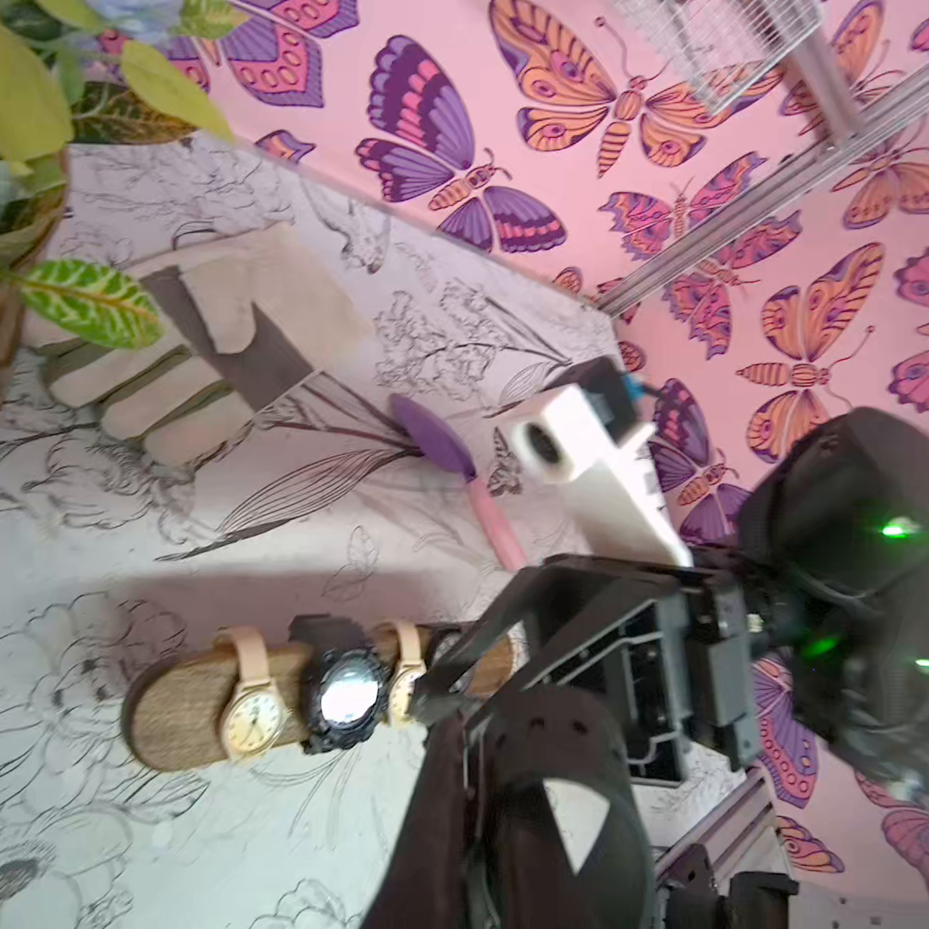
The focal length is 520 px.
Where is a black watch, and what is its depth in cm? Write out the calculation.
Pixel: (344, 679)
Edge pixels: (301, 685), (388, 675)
Span in the image = √((388 − 301)² + (685 − 675)²) = 88 px
Physical span ≈ 4.9 cm
Distance = focal length × physical span / span in the image = 520 × 4.9 / 88 = 29.0 cm
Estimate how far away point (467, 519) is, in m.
0.543
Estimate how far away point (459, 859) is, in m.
0.063
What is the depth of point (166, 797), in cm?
30.5
